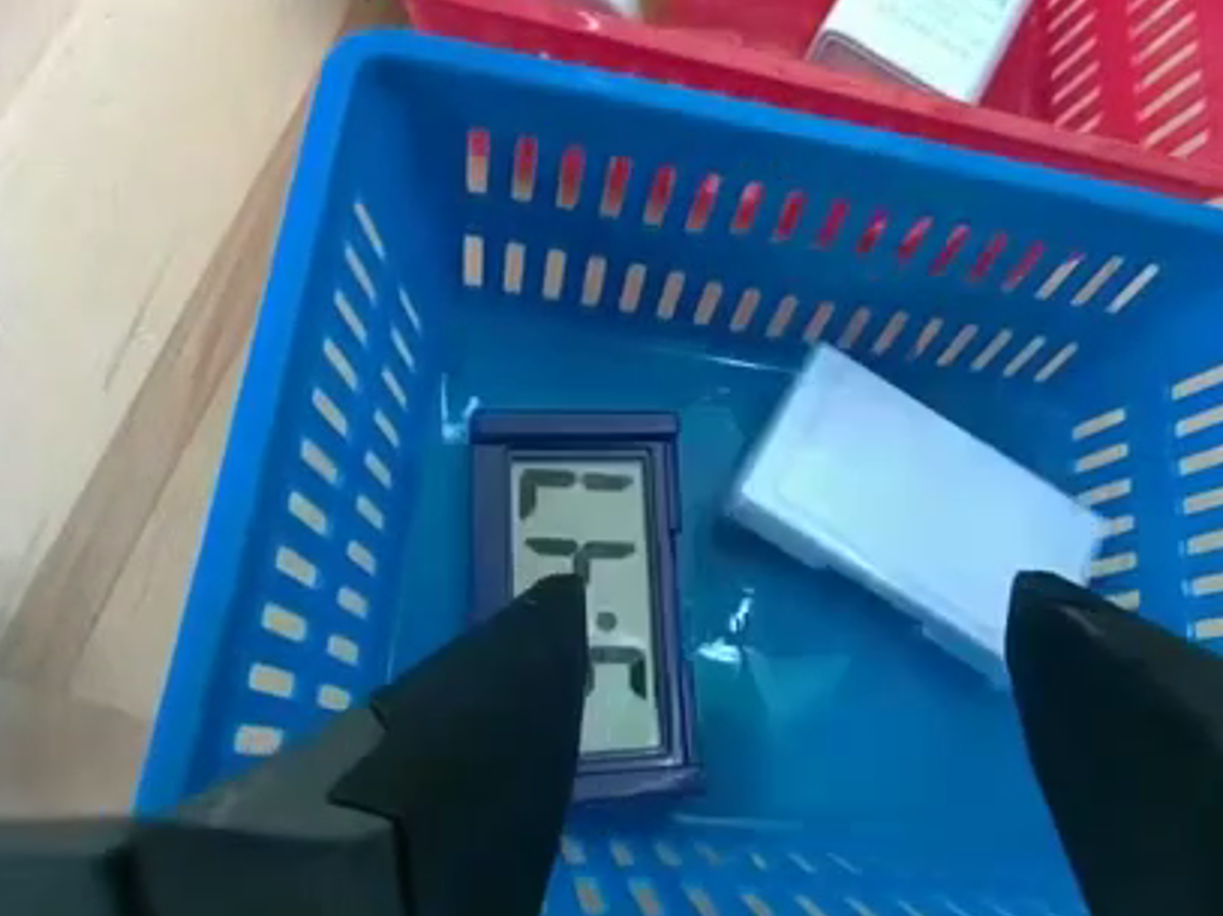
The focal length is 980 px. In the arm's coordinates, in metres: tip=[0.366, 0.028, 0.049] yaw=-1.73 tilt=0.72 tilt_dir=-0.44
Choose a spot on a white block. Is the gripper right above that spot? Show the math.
White block: at (875, 491)
Where the gripper would land: (706, 663)
Offset right in the picture ~ 0.029 m
Offset up in the picture ~ 0.030 m
Picture right, in the arm's axes = (cos(yaw), sin(yaw)) = (cos(-1.73), sin(-1.73)) = (-0.159, -0.987)
Picture up, in the arm's axes = (-sin(yaw), cos(yaw)) = (0.987, -0.159)
Move = offset right * picture right + offset up * picture up = 0.029 * (-0.159, -0.987) + 0.030 * (0.987, -0.159) = (0.025, -0.033) m
Goal = tip + move = (0.366, 0.028) + (0.025, -0.033) = (0.391, -0.005) m
Length of the move = sqrt(0.025**2 + (-0.033)**2) = 0.041 m
Lined up (within 0.02 m)? 0.041 >= 0.02, so no
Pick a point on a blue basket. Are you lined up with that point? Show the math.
Blue basket: at (581, 238)
Where the gripper would land: (706, 663)
Offset right in the picture ~ -0.024 m
Offset up in the picture ~ 0.068 m
Picture right, in the arm's axes = (cos(yaw), sin(yaw)) = (cos(-1.73), sin(-1.73)) = (-0.159, -0.987)
Picture up, in the arm's axes = (-sin(yaw), cos(yaw)) = (0.987, -0.159)
Move = offset right * picture right + offset up * picture up = -0.024 * (-0.159, -0.987) + 0.068 * (0.987, -0.159) = (0.071, 0.013) m
Goal = tip + move = (0.366, 0.028) + (0.071, 0.013) = (0.437, 0.041) m
Length of the move = sqrt(0.071**2 + 0.013**2) = 0.072 m
Lined up (within 0.02 m)? 0.072 >= 0.02, so no
